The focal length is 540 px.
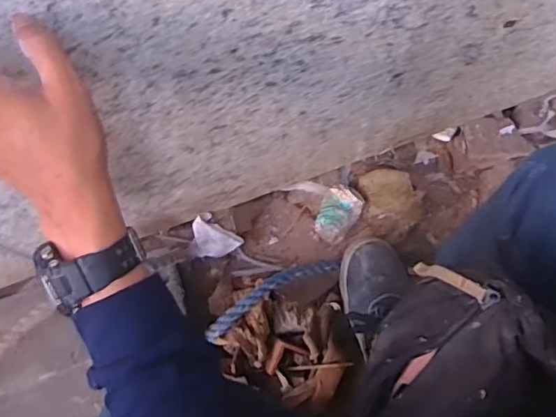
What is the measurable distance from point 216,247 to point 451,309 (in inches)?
19.83

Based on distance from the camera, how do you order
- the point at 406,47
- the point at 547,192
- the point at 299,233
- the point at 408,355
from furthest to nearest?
the point at 299,233, the point at 406,47, the point at 547,192, the point at 408,355

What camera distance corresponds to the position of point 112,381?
376mm

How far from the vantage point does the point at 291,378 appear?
0.816m

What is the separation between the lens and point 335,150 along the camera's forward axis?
2.590ft

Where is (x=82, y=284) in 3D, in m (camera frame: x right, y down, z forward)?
(-0.129, 0.050, 0.359)

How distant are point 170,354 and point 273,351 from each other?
46.2cm

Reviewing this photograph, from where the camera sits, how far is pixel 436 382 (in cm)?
40.4

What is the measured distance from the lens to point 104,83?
1.491ft

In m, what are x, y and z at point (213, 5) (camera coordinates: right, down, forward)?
(-0.049, -0.155, 0.410)

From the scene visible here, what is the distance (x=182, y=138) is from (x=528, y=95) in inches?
23.44

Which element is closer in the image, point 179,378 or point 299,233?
point 179,378

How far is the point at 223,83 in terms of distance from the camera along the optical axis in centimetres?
52.0

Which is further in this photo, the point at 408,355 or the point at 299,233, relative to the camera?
the point at 299,233

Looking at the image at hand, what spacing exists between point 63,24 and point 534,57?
2.037 ft

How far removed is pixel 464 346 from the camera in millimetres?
400

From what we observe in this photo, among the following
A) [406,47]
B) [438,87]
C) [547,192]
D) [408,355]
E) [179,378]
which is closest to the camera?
[179,378]

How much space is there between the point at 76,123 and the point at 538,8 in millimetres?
518

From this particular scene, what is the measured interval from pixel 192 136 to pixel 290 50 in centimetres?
15.6

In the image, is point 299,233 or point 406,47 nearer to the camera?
point 406,47

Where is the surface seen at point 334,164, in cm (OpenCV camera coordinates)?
(8.9, -6.8, 84.0)

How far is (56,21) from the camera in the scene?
373mm

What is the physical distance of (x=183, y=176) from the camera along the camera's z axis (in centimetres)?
68.9
